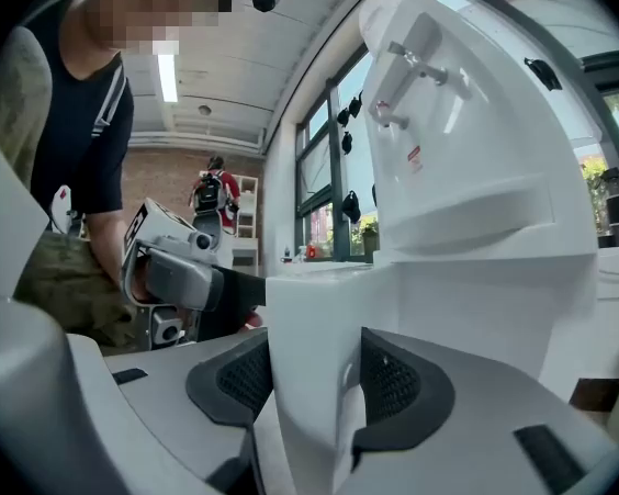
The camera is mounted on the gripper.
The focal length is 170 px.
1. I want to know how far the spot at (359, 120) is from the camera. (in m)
1.20 meters.
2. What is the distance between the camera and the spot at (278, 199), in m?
2.17 meters.
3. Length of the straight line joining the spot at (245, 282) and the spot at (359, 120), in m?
1.61 meters.
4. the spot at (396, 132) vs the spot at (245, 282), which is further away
The spot at (396, 132).
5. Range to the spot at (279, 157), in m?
2.20 meters.
